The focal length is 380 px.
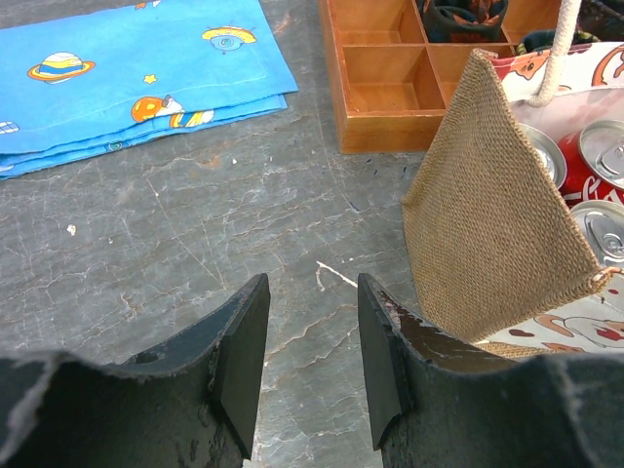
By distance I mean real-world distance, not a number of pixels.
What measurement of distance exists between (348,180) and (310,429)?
200 mm

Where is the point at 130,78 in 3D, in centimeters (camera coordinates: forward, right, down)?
(36.6, -18.3, -15.0)

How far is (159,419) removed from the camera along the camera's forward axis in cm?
5.2

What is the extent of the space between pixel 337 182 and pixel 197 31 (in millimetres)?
232

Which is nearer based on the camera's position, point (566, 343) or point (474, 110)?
point (474, 110)

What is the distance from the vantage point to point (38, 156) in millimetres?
324

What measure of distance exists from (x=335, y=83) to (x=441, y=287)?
0.211 meters

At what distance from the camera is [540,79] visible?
8.49 inches

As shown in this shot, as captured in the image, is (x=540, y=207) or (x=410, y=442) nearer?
(x=410, y=442)

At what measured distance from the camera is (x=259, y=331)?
4.77 inches

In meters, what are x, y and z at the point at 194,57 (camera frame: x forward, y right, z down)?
(0.385, -0.126, -0.180)

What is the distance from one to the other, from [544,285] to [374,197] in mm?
176

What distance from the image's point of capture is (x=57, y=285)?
28.3 cm

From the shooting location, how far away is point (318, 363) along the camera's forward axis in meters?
0.269

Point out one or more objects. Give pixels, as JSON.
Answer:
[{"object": "cans", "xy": [609, 157]}]

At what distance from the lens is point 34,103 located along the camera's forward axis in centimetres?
34.6

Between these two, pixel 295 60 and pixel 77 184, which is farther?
pixel 295 60

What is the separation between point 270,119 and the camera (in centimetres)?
36.6
